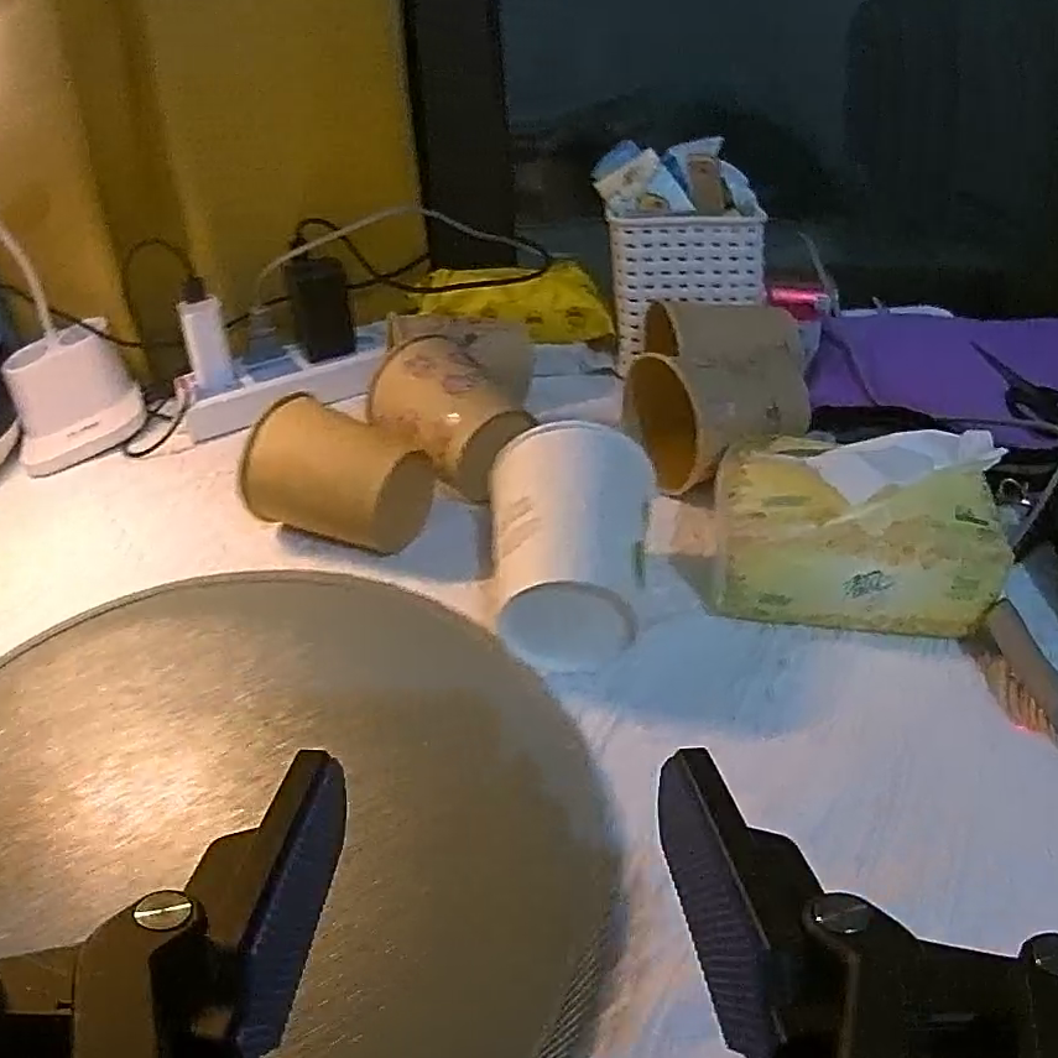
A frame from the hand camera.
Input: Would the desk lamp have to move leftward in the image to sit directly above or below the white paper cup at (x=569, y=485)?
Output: no
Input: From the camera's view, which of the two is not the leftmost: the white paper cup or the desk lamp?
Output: the white paper cup
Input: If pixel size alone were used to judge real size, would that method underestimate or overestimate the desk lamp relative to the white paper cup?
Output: underestimate
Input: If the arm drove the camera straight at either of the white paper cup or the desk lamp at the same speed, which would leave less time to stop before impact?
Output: the white paper cup
